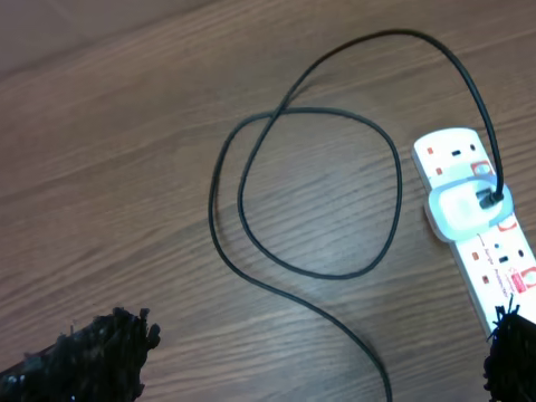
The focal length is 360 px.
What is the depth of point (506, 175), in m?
0.369
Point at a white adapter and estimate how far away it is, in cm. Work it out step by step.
Pixel: (501, 274)
Endpoints: (453, 248), (515, 216)
Span in pixels = sqrt((515 - 453)^2 + (248 - 216)^2) = 70 px
Real span: about 6.6 cm
Distance from the camera = focal length * real span / span in pixels = 360 * 6.6 / 70 = 33.9 cm
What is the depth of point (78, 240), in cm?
39.7
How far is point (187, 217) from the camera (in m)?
0.392
